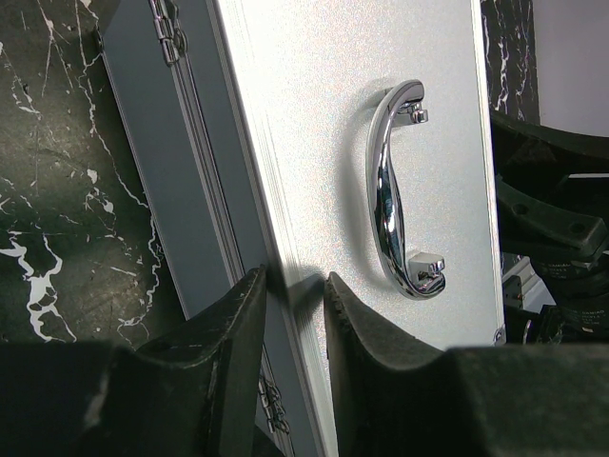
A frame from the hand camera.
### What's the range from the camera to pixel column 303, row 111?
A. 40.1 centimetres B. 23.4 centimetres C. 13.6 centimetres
C.

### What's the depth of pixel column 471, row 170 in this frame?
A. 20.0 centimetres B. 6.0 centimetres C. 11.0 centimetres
A.

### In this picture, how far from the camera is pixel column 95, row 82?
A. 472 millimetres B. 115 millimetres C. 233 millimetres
C.

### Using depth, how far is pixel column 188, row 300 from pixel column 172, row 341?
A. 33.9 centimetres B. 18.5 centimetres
B.

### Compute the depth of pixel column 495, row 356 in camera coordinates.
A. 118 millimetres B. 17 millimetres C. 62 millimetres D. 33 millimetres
D.

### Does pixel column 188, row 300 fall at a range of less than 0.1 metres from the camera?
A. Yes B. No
B.

